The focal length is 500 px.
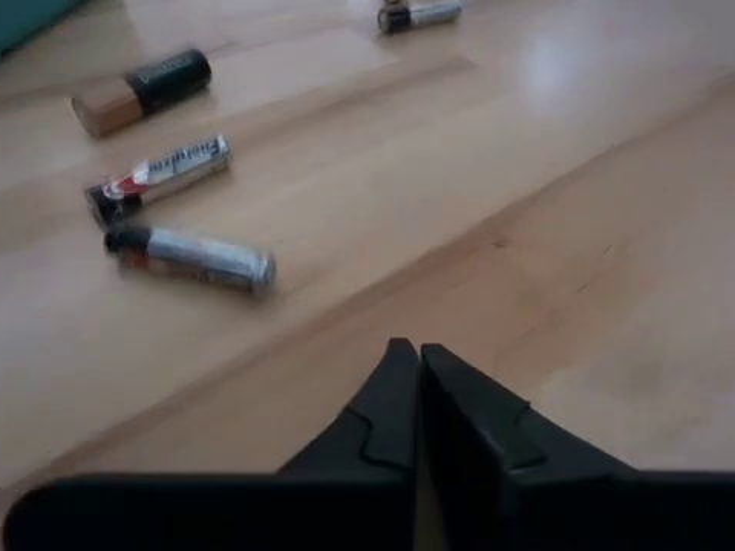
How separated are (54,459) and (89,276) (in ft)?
0.15

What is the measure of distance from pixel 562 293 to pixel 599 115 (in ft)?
0.29

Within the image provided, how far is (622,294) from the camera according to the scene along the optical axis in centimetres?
12.4

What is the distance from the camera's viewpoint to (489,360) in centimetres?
11.0

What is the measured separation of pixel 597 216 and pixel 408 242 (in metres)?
0.06

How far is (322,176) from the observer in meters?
0.15

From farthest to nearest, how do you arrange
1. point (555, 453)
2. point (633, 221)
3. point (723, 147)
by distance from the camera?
1. point (723, 147)
2. point (633, 221)
3. point (555, 453)

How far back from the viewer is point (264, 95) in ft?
0.57

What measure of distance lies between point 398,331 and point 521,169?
0.07 meters

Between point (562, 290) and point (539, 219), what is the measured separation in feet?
0.08

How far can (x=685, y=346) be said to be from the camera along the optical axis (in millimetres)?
115

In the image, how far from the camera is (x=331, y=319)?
11.5 centimetres

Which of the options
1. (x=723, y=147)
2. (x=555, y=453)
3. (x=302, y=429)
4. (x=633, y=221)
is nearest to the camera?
(x=555, y=453)

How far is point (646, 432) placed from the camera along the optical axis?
0.10 m

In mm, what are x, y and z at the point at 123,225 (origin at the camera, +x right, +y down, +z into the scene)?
(-61, -12, 124)

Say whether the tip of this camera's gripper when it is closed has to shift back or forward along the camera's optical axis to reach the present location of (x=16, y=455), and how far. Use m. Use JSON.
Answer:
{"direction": "back", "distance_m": 0.018}

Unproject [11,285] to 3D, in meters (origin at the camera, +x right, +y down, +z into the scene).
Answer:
(-0.084, 0.002, 0.116)

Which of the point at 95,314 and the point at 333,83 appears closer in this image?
the point at 95,314

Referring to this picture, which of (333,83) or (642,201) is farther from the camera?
(333,83)

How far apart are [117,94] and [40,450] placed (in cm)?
11.3

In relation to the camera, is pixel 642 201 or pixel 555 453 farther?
pixel 642 201

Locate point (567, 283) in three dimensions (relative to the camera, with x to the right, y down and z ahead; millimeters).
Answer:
(51, 2, 125)

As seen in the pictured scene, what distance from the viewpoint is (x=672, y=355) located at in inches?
4.46

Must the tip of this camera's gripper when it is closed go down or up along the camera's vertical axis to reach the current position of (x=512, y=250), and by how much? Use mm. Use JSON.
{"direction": "up", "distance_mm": 27}

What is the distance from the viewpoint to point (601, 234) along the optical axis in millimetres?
138

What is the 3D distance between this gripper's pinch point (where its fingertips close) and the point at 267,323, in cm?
3.5

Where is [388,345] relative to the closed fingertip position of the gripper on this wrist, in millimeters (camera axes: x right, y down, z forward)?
(-6, -4, 2)
